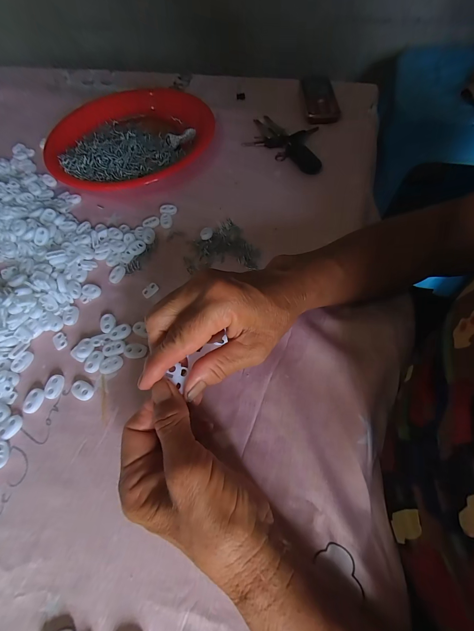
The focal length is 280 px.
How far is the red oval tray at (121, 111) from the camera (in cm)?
44.6
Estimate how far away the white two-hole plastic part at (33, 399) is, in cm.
26.1
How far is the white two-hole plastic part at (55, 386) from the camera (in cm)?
26.7
